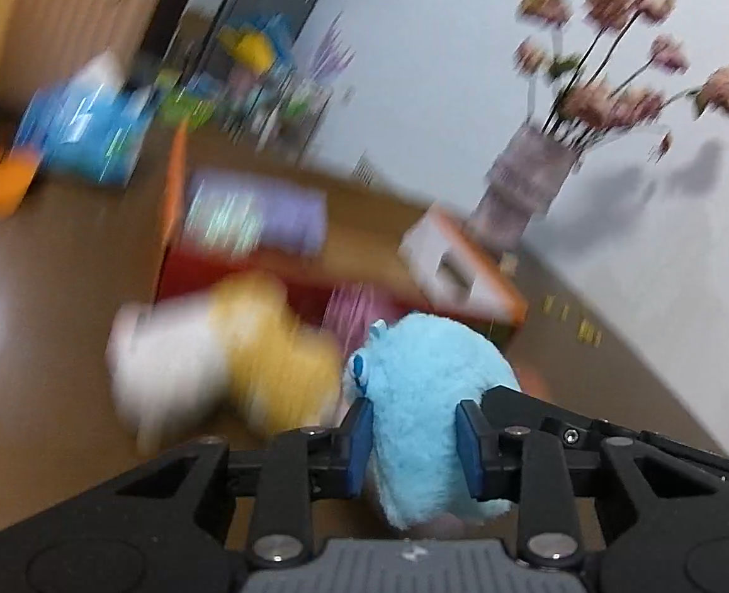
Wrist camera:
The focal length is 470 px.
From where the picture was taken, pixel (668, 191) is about 76 cm away.
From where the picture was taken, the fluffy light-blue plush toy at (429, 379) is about 16 cm away.
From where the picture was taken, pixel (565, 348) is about 61 cm away.
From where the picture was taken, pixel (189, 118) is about 254 cm away.
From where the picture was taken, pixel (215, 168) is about 47 cm away.
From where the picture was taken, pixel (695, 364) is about 68 cm away.
